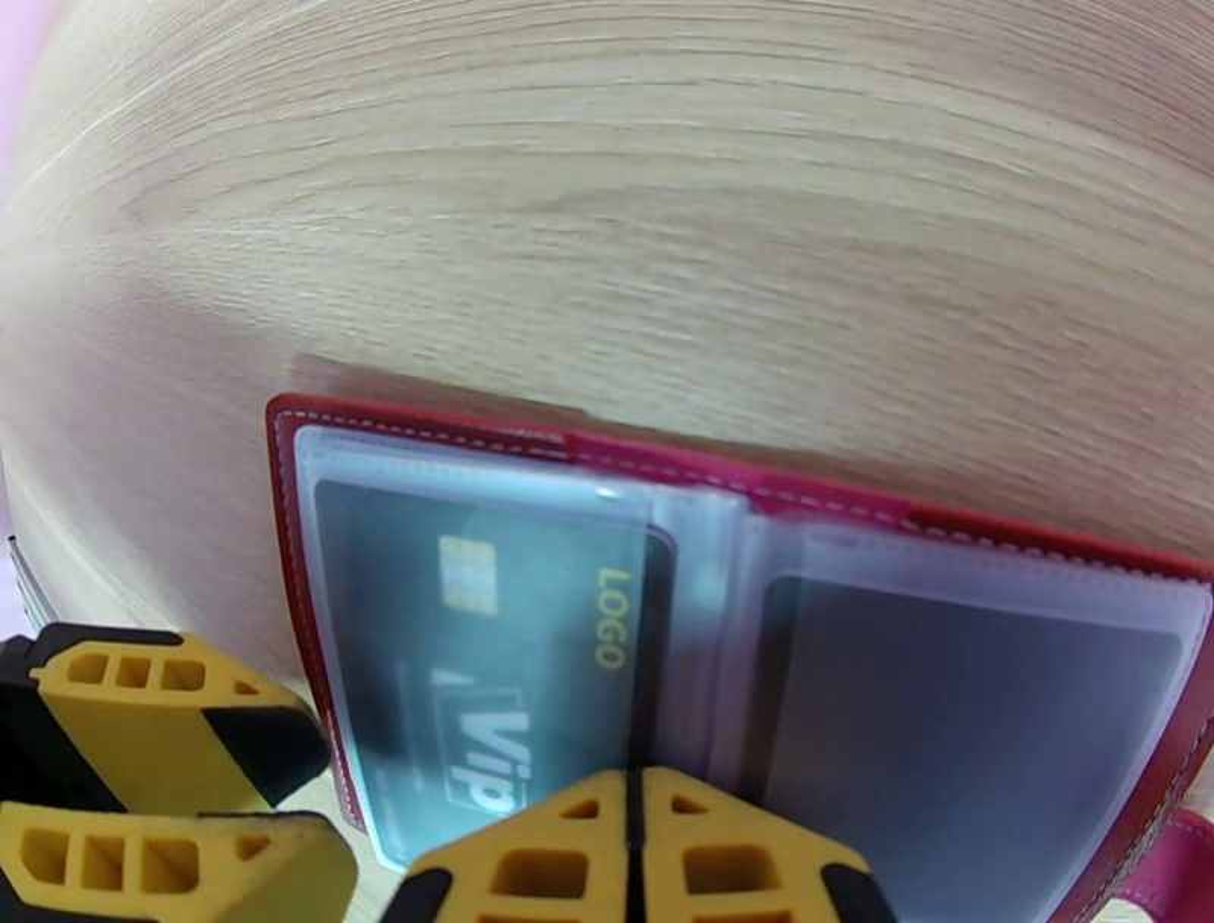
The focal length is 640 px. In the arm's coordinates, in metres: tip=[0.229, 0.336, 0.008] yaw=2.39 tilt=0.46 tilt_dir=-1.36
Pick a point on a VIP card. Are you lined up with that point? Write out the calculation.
VIP card: at (486, 667)
Where the gripper would land: (654, 779)
Offset right in the image ≈ -0.024 m
Offset up in the image ≈ 0.020 m
Image right, in the arm's axes = (cos(yaw), sin(yaw)) = (cos(2.39), sin(2.39)) = (-0.731, 0.683)
Image up, in the arm's axes = (-sin(yaw), cos(yaw)) = (-0.683, -0.731)
Move = offset right × image right + offset up × image up = -0.024 × (-0.731, 0.683) + 0.020 × (-0.683, -0.731) = (0.004, -0.031) m
Target = tip + move = (0.229, 0.336) + (0.004, -0.031) = (0.233, 0.305) m
Distance to move = √(0.004² + (-0.031)²) = 0.031 m
Lined up (within 0.02 m)? 0.031 ≥ 0.02, so no
